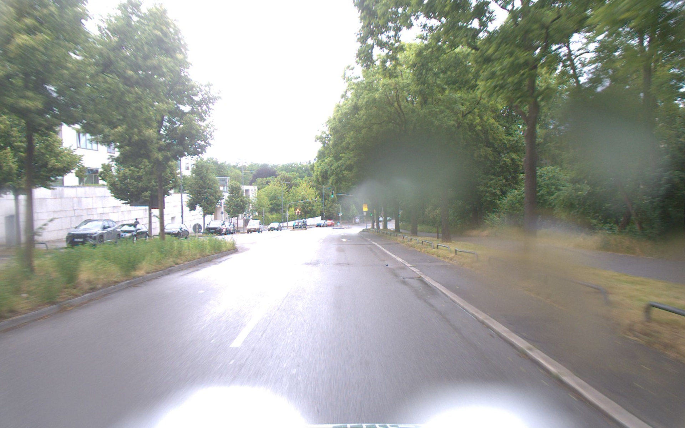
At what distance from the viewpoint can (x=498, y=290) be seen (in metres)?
11.5

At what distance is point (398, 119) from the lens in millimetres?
26677

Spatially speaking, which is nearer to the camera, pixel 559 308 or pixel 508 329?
pixel 508 329

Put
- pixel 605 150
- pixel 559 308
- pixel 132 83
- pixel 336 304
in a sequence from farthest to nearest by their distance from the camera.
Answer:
pixel 605 150 > pixel 132 83 > pixel 336 304 > pixel 559 308

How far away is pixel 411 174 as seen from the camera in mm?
38407

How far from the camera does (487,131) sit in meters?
39.6

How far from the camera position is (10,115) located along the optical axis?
1125 centimetres

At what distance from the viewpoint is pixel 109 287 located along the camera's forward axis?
11411 millimetres

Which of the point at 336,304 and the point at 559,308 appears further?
the point at 336,304

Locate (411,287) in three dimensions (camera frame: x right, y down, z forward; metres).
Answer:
(1.36, 1.58, 12.39)

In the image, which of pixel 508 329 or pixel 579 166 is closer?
pixel 508 329

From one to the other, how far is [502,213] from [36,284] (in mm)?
32054

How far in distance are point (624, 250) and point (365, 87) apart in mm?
12680

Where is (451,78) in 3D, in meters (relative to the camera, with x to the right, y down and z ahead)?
(2.88, -3.50, 15.99)

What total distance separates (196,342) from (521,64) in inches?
248

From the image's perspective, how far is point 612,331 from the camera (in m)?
7.32

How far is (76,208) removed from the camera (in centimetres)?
4699

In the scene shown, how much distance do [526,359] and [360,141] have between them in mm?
30339

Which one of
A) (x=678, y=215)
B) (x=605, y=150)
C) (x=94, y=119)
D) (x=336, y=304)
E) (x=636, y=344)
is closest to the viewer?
(x=636, y=344)

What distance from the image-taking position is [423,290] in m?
12.2

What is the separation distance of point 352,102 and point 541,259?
43.9 feet

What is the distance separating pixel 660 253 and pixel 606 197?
805cm

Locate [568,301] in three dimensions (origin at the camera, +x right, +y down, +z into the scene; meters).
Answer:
(3.50, 1.39, 9.16)
